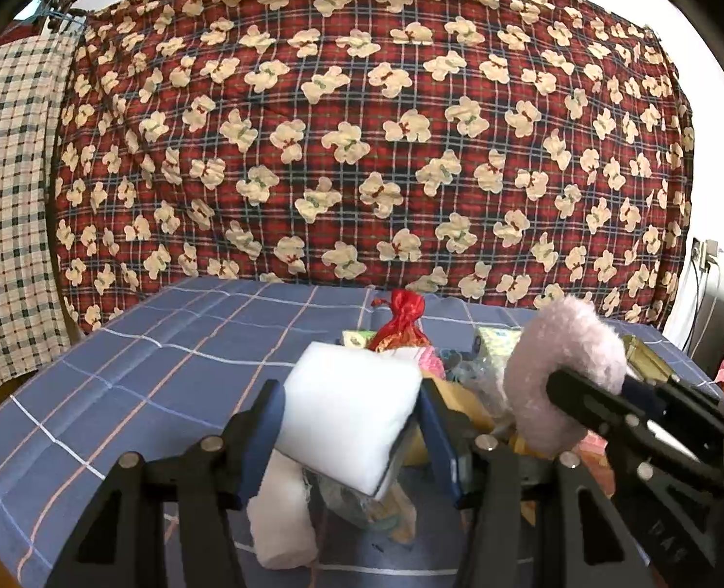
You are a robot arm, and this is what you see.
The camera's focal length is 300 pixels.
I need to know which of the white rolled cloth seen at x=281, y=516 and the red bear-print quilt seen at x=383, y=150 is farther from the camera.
The red bear-print quilt.

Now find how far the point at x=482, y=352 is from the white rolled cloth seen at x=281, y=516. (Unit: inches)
9.2 inches.

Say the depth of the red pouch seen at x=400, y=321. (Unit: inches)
11.3 inches.

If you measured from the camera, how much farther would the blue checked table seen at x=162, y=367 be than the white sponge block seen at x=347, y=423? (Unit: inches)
6.2 inches.

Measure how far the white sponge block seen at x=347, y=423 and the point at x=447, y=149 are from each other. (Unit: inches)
18.3 inches.

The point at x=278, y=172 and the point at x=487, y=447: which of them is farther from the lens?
The point at x=278, y=172.

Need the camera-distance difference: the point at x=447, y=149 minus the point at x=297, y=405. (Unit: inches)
12.8 inches.

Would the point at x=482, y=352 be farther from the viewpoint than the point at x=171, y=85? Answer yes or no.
No.

